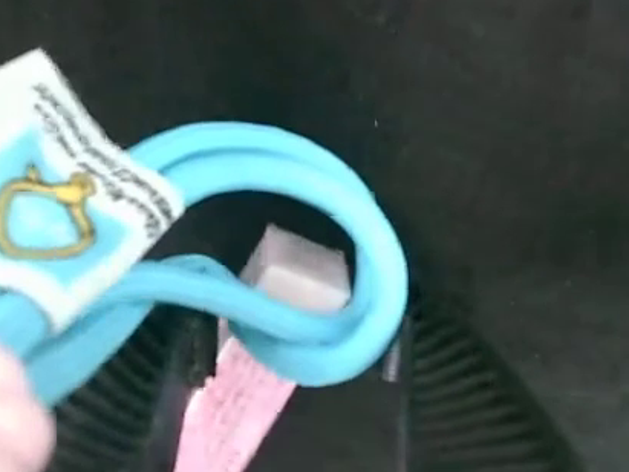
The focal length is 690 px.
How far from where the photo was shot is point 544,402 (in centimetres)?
15.4

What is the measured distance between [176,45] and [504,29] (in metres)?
0.053

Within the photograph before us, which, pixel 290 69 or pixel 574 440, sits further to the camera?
pixel 574 440

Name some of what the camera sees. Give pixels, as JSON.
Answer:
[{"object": "cyan pull cord", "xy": [248, 155]}]

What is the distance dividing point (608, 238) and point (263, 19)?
0.247ft

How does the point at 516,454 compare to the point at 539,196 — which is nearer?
the point at 516,454

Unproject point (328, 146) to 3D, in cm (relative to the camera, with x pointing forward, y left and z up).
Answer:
(12.2, -0.2, 1.6)

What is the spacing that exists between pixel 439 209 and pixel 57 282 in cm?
7.3

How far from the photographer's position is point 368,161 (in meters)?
0.124

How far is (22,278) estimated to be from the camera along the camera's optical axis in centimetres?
7.8

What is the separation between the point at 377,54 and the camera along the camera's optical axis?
0.114 meters

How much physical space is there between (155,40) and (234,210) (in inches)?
1.36

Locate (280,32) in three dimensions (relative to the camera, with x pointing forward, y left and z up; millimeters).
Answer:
(112, 5, 33)

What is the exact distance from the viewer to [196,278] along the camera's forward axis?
10.0 centimetres

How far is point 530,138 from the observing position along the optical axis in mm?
123

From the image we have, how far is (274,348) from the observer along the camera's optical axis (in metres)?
0.121

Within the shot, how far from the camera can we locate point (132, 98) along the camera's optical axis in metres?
0.117

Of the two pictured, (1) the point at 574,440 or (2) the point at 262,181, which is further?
(1) the point at 574,440
